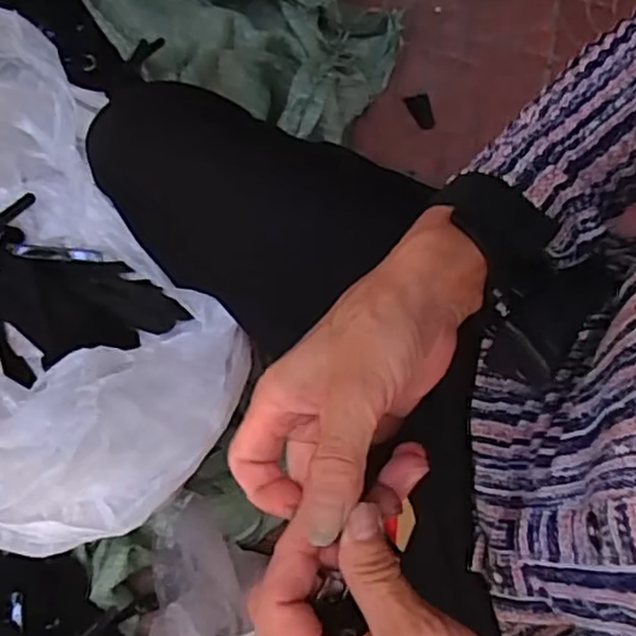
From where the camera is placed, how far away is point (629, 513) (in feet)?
0.756

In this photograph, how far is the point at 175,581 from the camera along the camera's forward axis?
2.308 ft

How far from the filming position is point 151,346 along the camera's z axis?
1.692ft

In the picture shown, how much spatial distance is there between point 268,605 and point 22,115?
0.477m

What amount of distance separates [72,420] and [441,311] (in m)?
0.258

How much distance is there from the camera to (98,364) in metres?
0.445

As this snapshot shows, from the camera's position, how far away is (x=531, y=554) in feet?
0.987

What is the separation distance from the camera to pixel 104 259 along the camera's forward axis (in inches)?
22.71

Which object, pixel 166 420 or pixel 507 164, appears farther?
pixel 166 420

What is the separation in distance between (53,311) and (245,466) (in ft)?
1.153

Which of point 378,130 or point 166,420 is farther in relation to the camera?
point 378,130

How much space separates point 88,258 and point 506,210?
0.395 meters

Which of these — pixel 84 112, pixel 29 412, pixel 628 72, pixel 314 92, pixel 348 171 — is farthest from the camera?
pixel 314 92

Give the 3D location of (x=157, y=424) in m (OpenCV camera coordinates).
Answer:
(-0.106, 0.070, 0.448)

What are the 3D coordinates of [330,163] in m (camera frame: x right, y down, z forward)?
(0.009, -0.112, 0.494)

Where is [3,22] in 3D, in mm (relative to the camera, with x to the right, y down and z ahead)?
(-243, -228, 524)

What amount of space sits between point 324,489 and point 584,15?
104.9 centimetres

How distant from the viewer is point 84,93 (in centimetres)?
64.4

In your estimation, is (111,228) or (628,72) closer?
(628,72)

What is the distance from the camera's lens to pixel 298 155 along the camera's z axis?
1.640ft

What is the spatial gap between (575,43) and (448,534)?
85.9cm

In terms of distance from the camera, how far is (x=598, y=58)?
0.329 metres

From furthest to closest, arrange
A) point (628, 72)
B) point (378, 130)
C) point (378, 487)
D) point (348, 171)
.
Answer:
point (378, 130) > point (348, 171) > point (628, 72) > point (378, 487)
